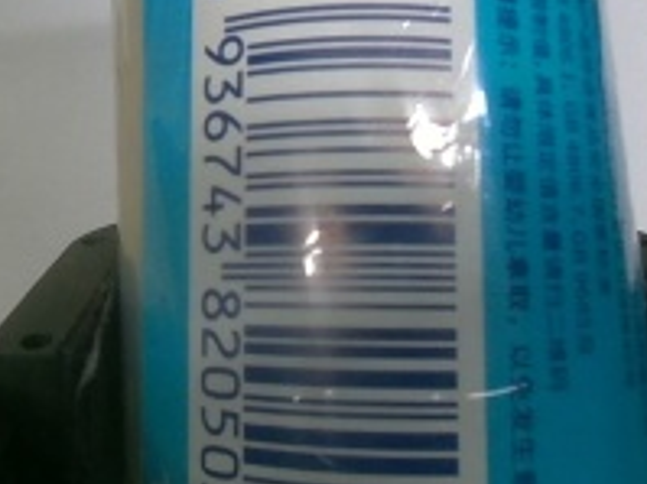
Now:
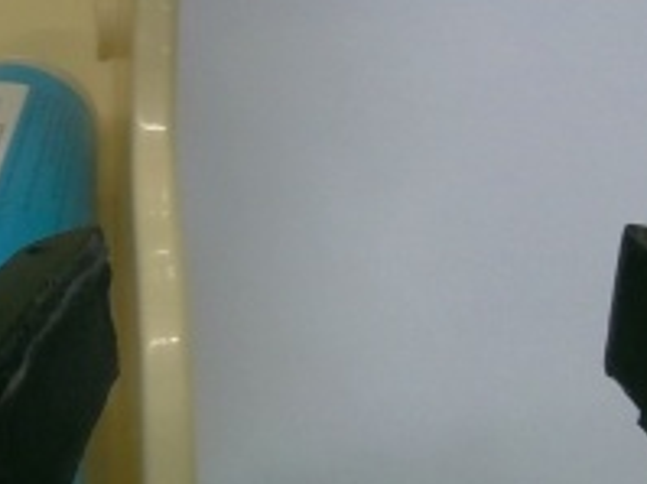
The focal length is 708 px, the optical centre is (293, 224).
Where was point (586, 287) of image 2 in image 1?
hidden
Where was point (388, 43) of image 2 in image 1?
hidden
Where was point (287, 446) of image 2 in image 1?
out of view
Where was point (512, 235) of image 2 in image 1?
hidden
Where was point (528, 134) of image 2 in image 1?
hidden
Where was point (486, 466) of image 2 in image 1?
out of view
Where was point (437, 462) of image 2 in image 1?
out of view
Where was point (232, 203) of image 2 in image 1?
hidden
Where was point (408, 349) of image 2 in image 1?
out of view
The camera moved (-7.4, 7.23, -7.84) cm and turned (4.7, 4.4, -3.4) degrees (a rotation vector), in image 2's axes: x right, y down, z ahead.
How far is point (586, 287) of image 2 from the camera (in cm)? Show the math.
Match in image 1: hidden, so can't triangulate
Depth ≈ 35.2 cm
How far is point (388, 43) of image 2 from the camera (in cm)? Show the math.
Match in image 1: hidden, so can't triangulate
Depth ≈ 35.8 cm
